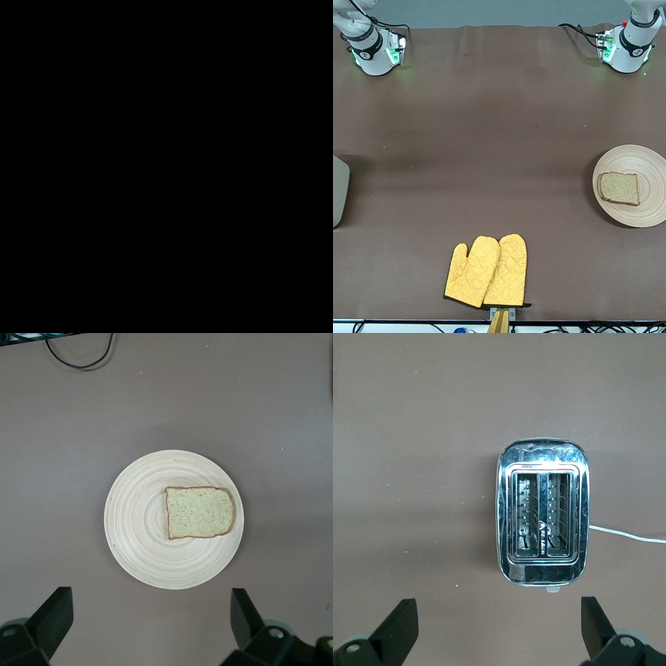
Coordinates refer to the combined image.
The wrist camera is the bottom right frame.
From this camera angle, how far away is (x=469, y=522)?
2.114 feet

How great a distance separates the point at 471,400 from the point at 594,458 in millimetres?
305

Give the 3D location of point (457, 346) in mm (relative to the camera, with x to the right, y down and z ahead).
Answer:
(-92, -337, 617)

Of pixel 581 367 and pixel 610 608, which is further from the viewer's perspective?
pixel 610 608

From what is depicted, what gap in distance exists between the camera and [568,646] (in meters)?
0.66

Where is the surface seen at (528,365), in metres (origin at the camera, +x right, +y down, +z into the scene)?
(0.065, -0.297, 0.611)

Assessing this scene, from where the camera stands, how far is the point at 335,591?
66.9 cm

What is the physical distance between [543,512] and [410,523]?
33.9cm

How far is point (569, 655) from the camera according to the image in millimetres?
662

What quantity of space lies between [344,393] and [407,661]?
2.101ft

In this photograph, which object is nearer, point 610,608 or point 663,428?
point 663,428

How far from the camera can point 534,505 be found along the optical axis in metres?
0.49

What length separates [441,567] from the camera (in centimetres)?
65.6

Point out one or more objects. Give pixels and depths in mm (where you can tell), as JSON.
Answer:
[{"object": "toaster", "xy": [543, 522], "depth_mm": 454}, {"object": "white cord", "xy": [659, 540]}]

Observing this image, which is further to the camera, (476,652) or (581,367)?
(476,652)

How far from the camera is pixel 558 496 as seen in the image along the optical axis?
505 millimetres

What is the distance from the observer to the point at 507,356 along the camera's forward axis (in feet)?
2.01

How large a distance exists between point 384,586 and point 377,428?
363 millimetres
